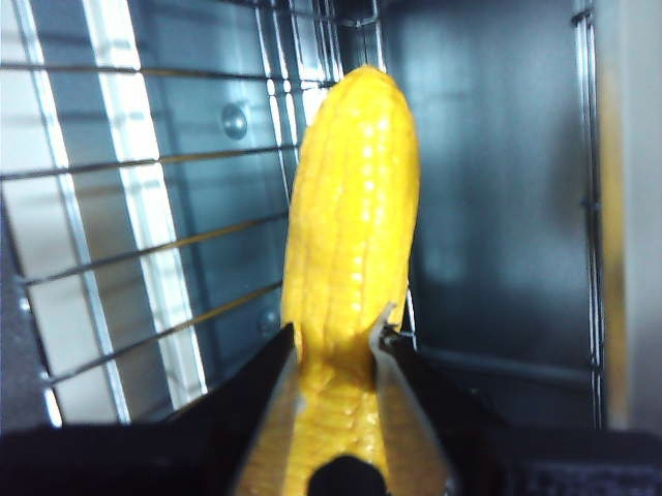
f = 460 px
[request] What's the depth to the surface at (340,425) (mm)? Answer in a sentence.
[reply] The camera sees the surface at (340,425) at a depth of 122 mm.
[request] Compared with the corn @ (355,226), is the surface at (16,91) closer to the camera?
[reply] no
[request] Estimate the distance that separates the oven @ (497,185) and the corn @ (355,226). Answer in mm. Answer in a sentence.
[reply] The segment joining the oven @ (497,185) and the corn @ (355,226) has a length of 159 mm.
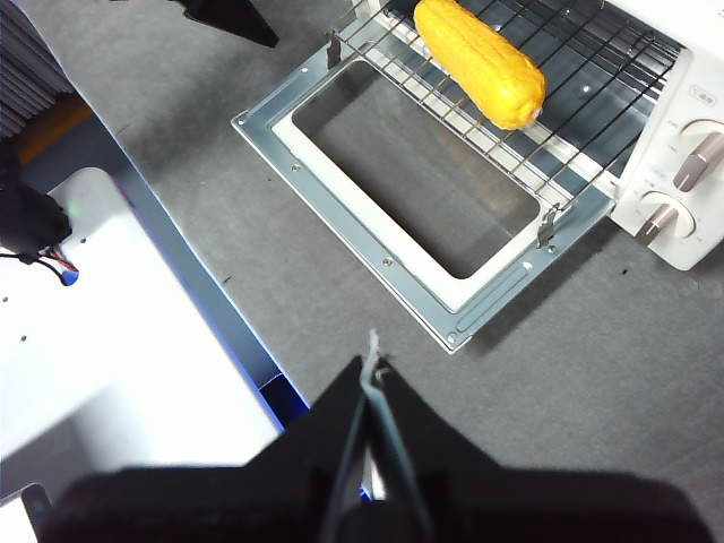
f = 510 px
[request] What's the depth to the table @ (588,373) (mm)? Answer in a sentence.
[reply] The camera sees the table @ (588,373) at a depth of 375 mm.
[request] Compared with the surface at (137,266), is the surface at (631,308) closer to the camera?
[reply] yes
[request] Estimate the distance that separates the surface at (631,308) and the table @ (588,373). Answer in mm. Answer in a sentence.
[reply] The segment joining the surface at (631,308) and the table @ (588,373) has a length of 61 mm.
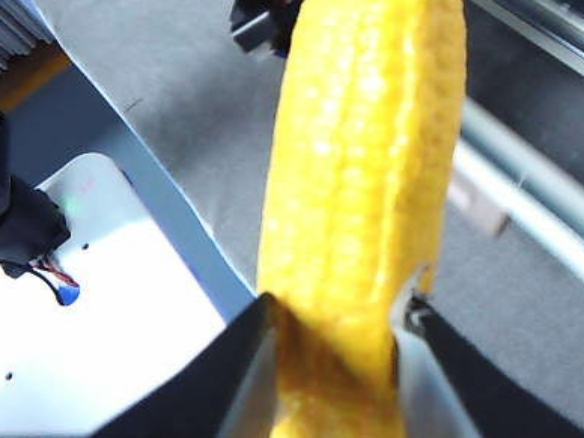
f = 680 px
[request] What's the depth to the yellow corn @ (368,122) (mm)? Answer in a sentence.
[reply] The camera sees the yellow corn @ (368,122) at a depth of 116 mm.
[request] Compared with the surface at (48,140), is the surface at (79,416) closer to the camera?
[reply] yes
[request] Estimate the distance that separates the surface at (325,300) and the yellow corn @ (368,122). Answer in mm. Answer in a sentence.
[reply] The segment joining the surface at (325,300) and the yellow corn @ (368,122) has a length of 32 mm.
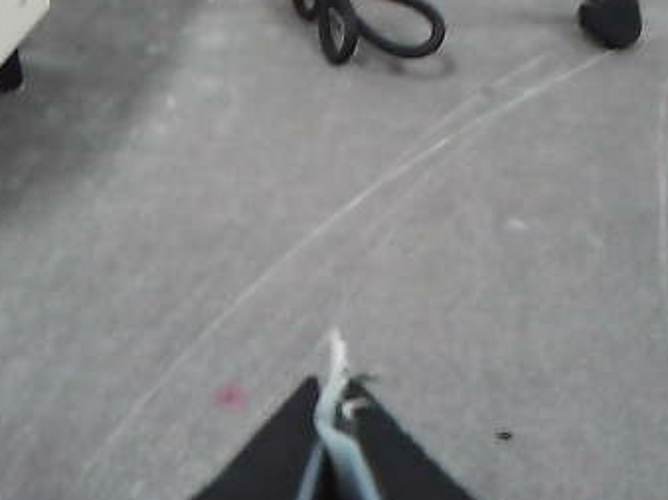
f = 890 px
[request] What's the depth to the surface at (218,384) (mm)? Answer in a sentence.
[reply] The camera sees the surface at (218,384) at a depth of 294 mm.
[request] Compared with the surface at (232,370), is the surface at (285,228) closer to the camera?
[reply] no
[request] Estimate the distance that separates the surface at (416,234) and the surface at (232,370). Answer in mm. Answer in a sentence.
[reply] The segment joining the surface at (416,234) and the surface at (232,370) has a length of 107 mm.
